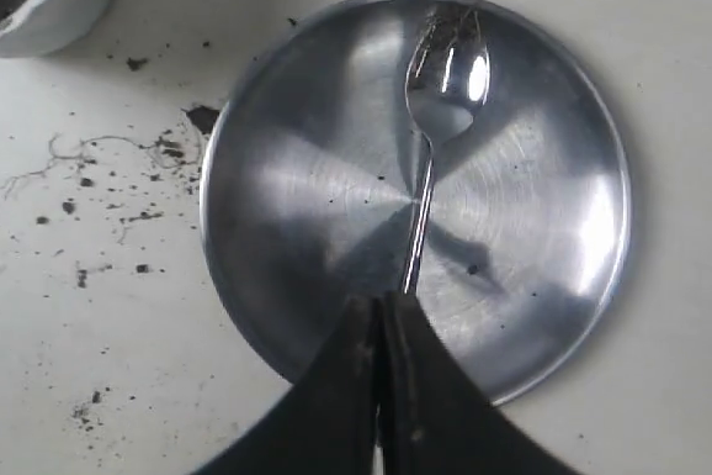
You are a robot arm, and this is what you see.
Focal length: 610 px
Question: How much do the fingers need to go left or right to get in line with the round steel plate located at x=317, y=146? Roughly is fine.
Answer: Left by 3 centimeters.

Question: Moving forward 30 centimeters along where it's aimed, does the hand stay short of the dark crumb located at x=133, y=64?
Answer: No.

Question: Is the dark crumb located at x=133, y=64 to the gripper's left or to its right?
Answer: Left.

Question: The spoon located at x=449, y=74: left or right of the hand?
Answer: Right.

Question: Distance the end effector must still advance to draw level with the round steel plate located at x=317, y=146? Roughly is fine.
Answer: 18 centimeters.

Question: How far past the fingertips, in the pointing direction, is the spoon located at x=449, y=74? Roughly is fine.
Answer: 18 centimeters.

